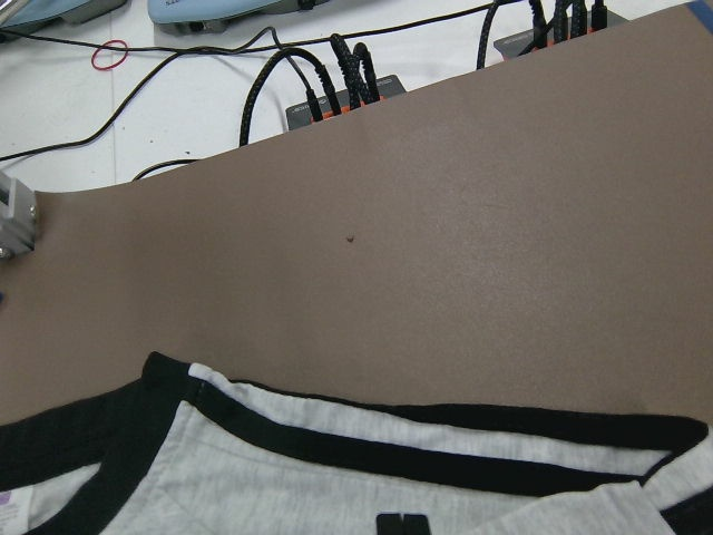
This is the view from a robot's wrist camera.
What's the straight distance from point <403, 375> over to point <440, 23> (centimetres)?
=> 36.0 cm
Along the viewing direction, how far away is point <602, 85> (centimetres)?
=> 26.6 cm
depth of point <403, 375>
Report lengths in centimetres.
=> 21.3 cm
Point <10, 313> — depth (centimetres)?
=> 25.7 cm
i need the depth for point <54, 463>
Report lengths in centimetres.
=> 21.6 cm
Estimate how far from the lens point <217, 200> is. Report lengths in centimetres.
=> 27.1 cm
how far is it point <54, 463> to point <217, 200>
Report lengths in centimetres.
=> 14.1 cm
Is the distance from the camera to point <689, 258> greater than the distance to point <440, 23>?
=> no
